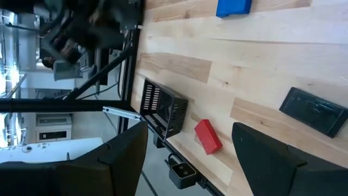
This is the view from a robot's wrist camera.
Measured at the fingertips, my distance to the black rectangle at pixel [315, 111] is 0.177m.
